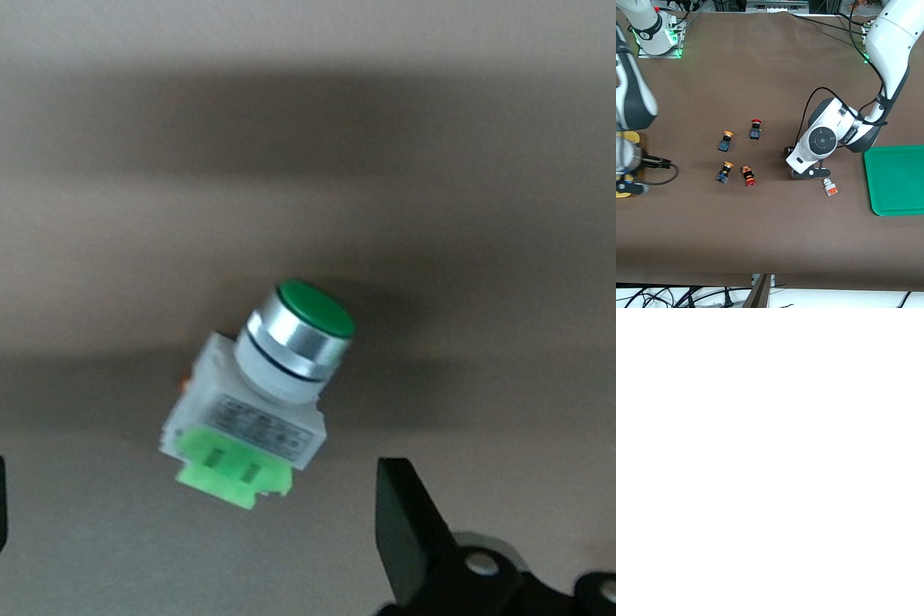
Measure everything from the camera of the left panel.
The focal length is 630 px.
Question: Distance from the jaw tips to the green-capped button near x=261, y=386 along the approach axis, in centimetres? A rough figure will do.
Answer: approximately 2 cm

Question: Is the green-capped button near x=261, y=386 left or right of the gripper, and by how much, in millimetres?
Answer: right by 18 mm

